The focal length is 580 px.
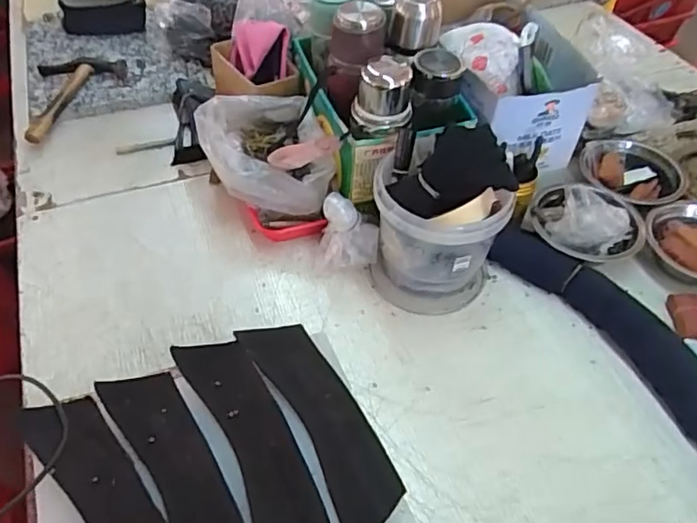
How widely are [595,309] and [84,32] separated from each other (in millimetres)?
1082

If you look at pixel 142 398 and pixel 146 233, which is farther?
pixel 146 233

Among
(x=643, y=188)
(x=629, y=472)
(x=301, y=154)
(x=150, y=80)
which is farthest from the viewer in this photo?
(x=150, y=80)

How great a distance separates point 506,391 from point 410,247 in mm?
194

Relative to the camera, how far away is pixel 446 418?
2.060 ft

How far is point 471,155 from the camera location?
2.097ft

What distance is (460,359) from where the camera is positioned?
0.678m

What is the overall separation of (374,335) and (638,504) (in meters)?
0.320

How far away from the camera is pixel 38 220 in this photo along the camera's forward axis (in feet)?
2.676

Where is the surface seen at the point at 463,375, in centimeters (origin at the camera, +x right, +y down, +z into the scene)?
(13.1, 13.1, 66.4)

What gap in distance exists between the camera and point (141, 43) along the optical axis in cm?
113.1

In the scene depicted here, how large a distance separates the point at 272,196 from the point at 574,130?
419 mm

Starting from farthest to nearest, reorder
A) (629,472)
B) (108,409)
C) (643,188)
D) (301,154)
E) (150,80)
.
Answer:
1. (150,80)
2. (643,188)
3. (301,154)
4. (629,472)
5. (108,409)

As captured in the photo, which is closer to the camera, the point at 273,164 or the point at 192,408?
the point at 192,408

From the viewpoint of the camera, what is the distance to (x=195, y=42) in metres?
1.065

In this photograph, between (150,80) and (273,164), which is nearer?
(273,164)

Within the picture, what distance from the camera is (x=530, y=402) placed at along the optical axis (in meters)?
0.644

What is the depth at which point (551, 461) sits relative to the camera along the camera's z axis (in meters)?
0.601

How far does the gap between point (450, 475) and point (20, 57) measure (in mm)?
1146

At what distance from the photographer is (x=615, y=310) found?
712 mm

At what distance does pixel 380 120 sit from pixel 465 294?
0.802 ft

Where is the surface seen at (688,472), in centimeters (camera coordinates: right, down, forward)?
(34.2, 21.4, 59.3)

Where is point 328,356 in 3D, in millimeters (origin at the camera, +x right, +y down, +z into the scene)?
(-21, 99, 591)
